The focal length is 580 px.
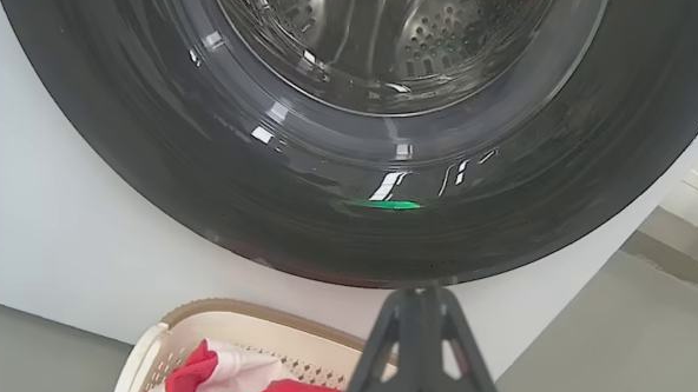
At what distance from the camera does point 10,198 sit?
1.715 ft

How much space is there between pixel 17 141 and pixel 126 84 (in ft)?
0.455

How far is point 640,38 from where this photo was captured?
36.1cm

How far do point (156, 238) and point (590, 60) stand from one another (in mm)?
388

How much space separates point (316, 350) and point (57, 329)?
27.3cm

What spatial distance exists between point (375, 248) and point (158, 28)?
8.83 inches

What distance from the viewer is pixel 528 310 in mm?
546

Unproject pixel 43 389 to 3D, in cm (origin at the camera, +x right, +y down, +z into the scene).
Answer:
(-28.4, 18.2, 56.2)

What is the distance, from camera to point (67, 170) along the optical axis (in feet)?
1.640

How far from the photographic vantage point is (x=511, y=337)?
1.859 ft

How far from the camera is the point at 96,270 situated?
0.558 meters

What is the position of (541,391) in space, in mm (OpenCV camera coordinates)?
(291, 299, 837)

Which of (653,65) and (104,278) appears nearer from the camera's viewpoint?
(653,65)

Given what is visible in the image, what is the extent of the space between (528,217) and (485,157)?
2.28 inches

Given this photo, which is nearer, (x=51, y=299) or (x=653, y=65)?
(x=653, y=65)

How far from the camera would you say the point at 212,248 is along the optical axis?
0.527m

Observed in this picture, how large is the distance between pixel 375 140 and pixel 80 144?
23.4cm

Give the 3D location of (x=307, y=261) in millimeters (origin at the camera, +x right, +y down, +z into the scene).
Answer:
(-33, 55, 475)

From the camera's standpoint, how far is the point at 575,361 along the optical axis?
931 millimetres

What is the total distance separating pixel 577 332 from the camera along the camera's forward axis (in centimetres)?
100.3
